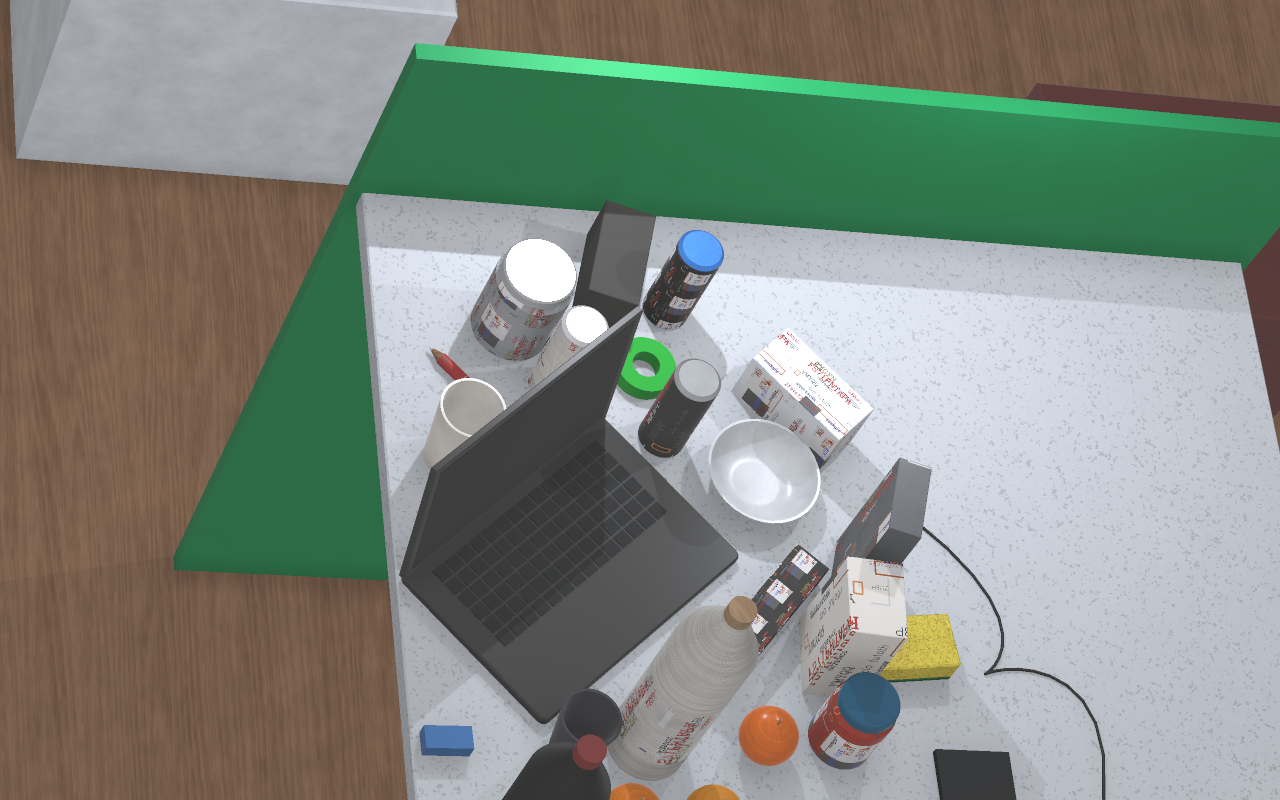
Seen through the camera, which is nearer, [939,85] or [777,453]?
[777,453]

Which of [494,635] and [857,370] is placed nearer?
[494,635]

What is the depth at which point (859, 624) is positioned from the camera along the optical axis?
433.4 cm

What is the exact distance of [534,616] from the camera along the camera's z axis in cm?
437.8

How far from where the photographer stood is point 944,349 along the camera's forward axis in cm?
473.9

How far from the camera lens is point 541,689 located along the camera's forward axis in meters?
4.34

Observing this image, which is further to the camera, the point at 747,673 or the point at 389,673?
the point at 389,673

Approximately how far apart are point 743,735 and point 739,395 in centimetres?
43.7

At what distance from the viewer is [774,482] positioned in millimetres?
4569

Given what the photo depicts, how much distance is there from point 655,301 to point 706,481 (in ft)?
0.70

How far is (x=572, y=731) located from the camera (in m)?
4.33

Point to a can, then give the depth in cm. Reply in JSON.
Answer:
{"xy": [679, 408], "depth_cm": 445.5}

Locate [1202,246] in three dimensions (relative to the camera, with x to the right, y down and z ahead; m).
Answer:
(0.662, -0.181, 4.897)

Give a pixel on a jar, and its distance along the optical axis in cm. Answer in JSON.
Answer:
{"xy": [854, 720], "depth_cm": 433.4}

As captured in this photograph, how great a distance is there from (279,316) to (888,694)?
148.7 cm

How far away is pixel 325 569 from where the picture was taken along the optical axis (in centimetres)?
538.0

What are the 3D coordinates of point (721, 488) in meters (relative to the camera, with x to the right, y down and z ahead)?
(0.089, 0.097, 4.535)

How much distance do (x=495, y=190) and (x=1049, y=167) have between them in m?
0.63

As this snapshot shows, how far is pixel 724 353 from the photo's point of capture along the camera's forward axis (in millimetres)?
4640
